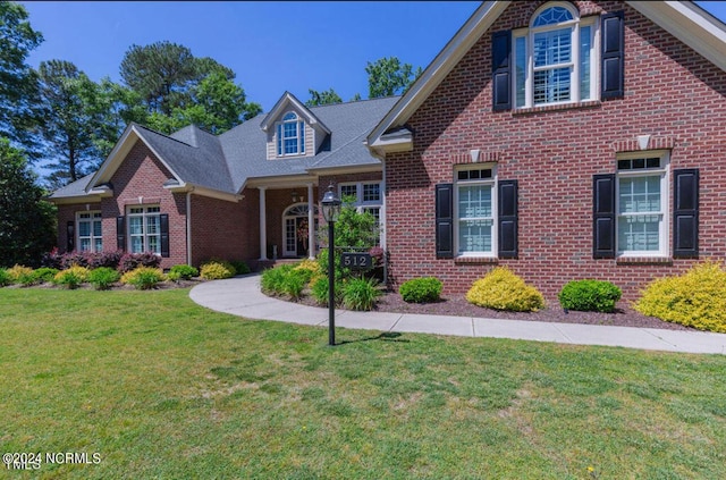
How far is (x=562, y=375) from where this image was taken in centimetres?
387

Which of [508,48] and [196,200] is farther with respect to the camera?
[196,200]

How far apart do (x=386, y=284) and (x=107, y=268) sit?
10.7 meters

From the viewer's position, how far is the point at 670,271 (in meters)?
6.85

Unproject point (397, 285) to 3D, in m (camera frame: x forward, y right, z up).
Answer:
(8.67, 0.89, -1.16)

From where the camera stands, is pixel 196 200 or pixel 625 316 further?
pixel 196 200

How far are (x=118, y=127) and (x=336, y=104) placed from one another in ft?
68.4

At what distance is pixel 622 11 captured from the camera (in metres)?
6.98

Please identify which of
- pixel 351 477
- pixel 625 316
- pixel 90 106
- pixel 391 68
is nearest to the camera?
pixel 351 477

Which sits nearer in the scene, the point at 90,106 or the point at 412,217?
the point at 412,217

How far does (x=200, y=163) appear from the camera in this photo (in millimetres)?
14961

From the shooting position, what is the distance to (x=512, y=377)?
3.82 metres

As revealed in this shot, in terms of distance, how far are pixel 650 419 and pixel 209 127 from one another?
31.1 meters

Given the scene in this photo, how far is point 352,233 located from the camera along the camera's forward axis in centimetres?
911

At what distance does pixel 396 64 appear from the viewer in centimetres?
3331

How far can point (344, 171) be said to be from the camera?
12031 mm

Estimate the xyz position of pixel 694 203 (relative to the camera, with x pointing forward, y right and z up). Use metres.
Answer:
(6.66, 6.54, 0.71)

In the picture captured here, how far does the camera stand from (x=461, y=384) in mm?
3662

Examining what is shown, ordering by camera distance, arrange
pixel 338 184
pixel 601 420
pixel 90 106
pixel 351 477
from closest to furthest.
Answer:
1. pixel 351 477
2. pixel 601 420
3. pixel 338 184
4. pixel 90 106

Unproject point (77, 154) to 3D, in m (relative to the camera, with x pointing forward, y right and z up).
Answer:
(27.97, -23.58, 7.03)

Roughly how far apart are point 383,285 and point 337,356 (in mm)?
5075

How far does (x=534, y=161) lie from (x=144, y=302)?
10.1 m

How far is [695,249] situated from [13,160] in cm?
2498
